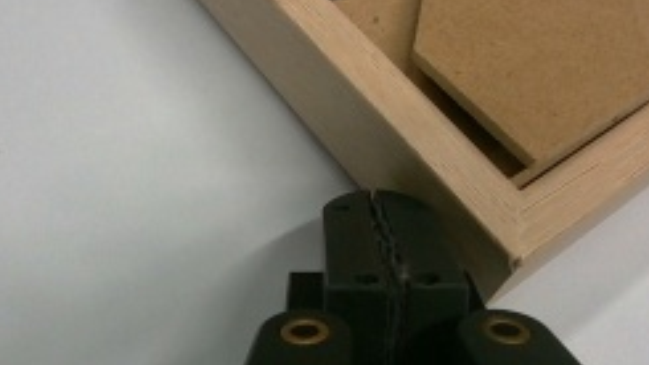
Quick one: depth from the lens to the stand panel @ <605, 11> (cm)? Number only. 11.2
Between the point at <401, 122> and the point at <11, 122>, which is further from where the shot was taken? point at <11, 122>
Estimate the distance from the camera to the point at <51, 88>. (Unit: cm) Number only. 13.2
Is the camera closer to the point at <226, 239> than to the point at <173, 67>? yep
